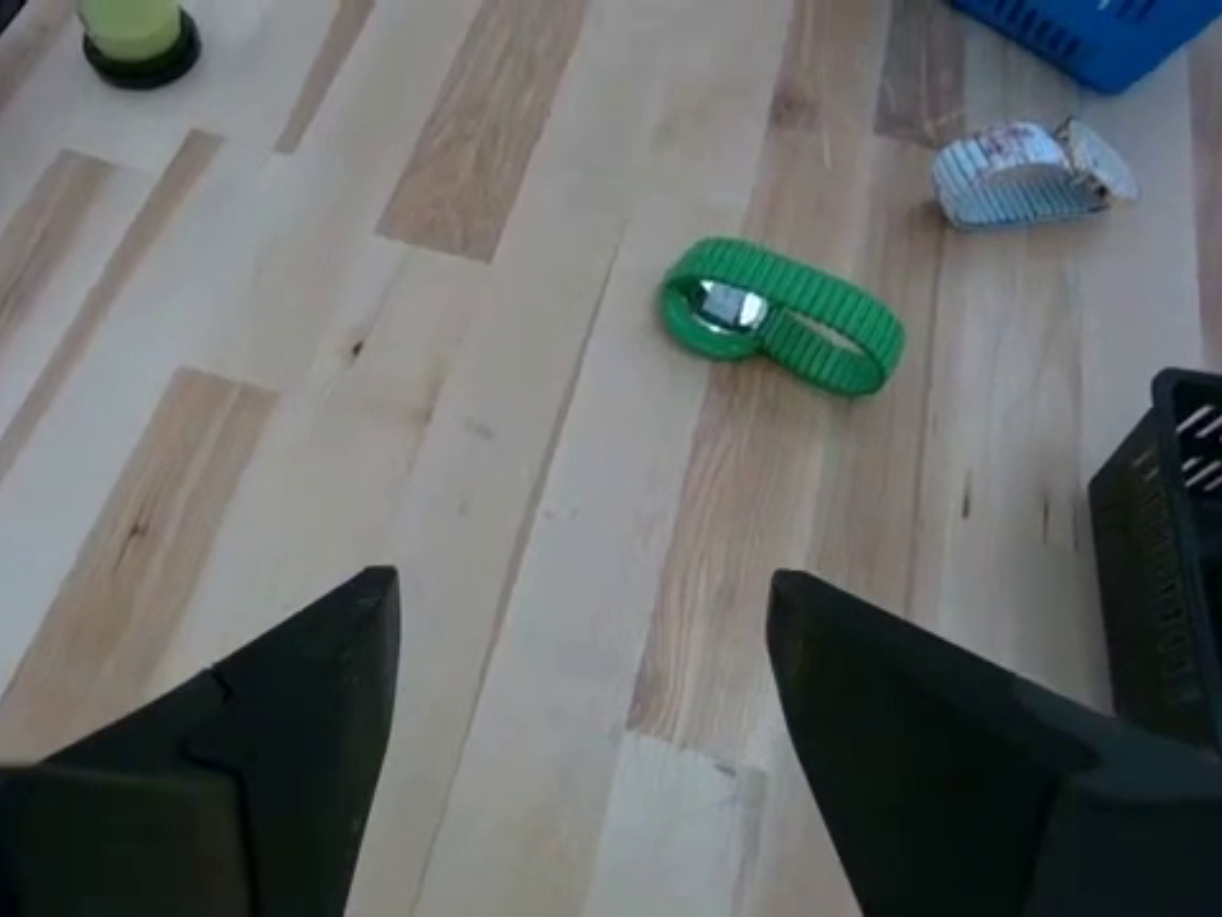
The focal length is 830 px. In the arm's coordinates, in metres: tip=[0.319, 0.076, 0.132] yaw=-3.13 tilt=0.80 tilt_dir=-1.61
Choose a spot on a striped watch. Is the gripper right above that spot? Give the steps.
Striped watch: pixel (1034, 174)
Spot straight below the gripper: (519, 742)
Offset right in the image: about 0.187 m
Offset up in the image: about 0.193 m
Image right, in the arm's axes = (cos(yaw), sin(yaw)) = (cos(-3.13), sin(-3.13)) = (-1.000, -0.012)
Image up, in the arm's axes = (-sin(yaw), cos(yaw)) = (0.012, -1.000)
Move = offset right * image right + offset up * image up = 0.187 * (-1.000, -0.012) + 0.193 * (0.012, -1.000) = (-0.185, -0.195) m
Target = tip + move = (0.319, 0.076) + (-0.185, -0.195) = (0.134, -0.119) m
Length of the move = sqrt((-0.185)^2 + (-0.195)^2) = 0.269 m
Lined up (within 0.02 m)? 0.269 >= 0.02, so no
